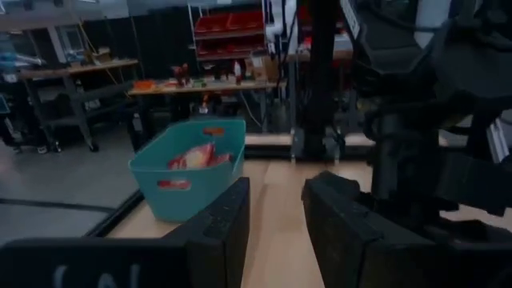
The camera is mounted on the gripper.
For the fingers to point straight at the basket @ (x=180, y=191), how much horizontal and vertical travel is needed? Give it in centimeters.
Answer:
left: 14 centimeters and down: 16 centimeters
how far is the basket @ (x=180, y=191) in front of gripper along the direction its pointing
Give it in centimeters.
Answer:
around 29 centimeters
